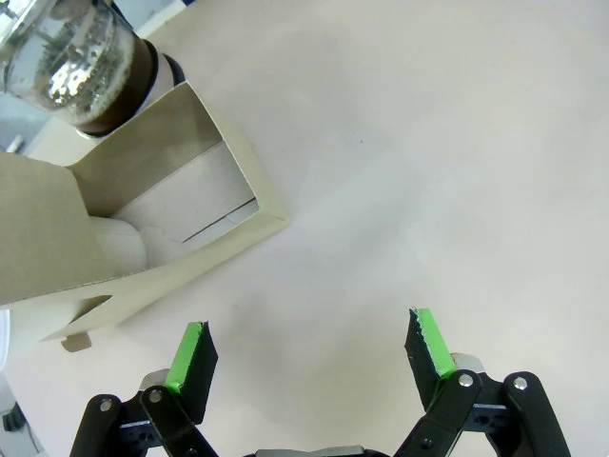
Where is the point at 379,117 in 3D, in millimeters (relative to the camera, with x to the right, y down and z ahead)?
(56, -86, 242)

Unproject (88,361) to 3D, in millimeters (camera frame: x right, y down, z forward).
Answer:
(-199, 118, 260)

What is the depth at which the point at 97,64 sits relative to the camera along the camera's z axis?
0.520 feet

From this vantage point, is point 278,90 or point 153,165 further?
point 278,90

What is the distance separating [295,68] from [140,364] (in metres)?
0.274

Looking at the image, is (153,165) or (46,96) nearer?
(46,96)

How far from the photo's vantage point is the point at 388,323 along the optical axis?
0.757 ft

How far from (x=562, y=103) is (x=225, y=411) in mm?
380

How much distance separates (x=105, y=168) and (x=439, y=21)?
11.17 inches

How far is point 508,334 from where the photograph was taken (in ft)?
0.715

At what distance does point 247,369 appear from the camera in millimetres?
241

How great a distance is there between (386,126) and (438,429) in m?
0.214

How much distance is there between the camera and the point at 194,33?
26.9 centimetres

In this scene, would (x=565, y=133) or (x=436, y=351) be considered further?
(x=565, y=133)

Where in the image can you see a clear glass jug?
(71,49)

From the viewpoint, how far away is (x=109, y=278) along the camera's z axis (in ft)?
0.514

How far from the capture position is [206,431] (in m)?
0.242

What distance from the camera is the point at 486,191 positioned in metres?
0.228
